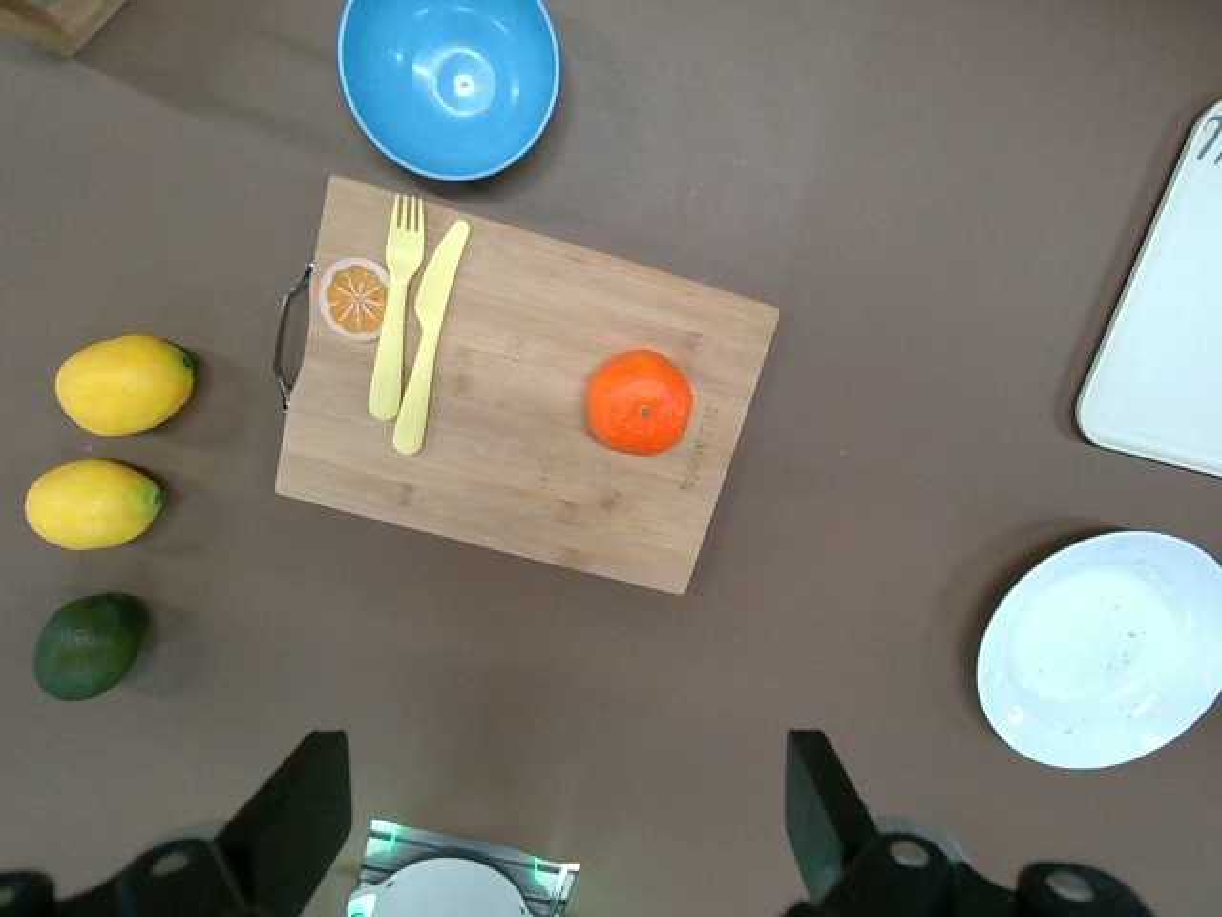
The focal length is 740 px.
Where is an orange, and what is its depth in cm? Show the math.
Location: (638, 402)
Edge pixels: (589, 402), (692, 402)
Size in the image = 692 - 589 = 103 px
True size ≈ 7.0 cm
Distance from the camera = focal length × true size / size in the image = 740 × 7.0 / 103 = 50.3 cm
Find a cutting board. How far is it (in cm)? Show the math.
Location: (510, 476)
Edge pixels: (308, 334), (734, 448)
Size in the image = √((734 - 308)² + (448 - 334)²) = 441 px
True size ≈ 32.6 cm
Distance from the camera = focal length × true size / size in the image = 740 × 32.6 / 441 = 54.7 cm
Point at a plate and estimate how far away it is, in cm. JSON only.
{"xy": [1100, 650], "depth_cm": 64.1}
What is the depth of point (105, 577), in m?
0.587
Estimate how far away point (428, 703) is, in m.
0.631
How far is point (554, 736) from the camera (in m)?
0.645
